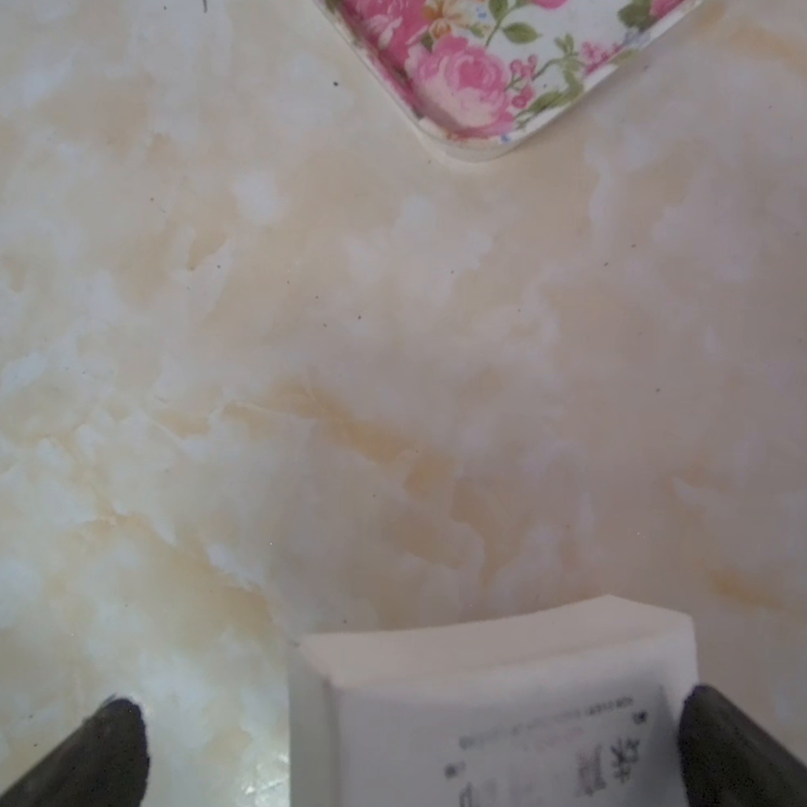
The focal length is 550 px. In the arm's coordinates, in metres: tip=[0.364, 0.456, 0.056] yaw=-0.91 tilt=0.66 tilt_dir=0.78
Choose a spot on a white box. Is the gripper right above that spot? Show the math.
White box: pixel (495, 755)
Going straight down, the gripper lands at: (415, 726)
Error right in the picture ~ 0.013 m
Error up in the picture ~ -0.001 m
Picture right, in the arm's axes = (cos(yaw), sin(yaw)) = (cos(-0.91), sin(-0.91)) = (0.614, -0.790)
Picture up, in the arm's axes = (-sin(yaw), cos(yaw)) = (0.790, 0.614)
Move = error right * picture right + error up * picture up = 0.013 * (0.614, -0.790) + (-0.001) * (0.790, 0.614) = (0.007, -0.011) m
New position = tip + move = (0.364, 0.456) + (0.007, -0.011) = (0.371, 0.445) m
Length of the move = sqrt(0.007**2 + (-0.011)**2) = 0.013 m
Lined up (within 0.02 m)? 0.013 < 0.02, so yes
